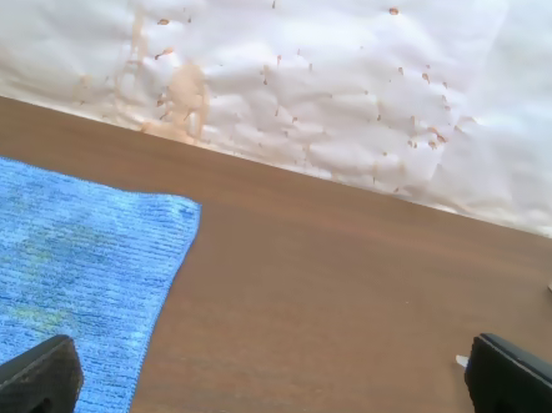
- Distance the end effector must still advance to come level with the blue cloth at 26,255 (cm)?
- ~19.2 centimeters
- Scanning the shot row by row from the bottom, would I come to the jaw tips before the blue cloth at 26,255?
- yes
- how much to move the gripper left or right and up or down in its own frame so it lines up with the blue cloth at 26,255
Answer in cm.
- left by 20.5 centimeters, then down by 10.4 centimeters
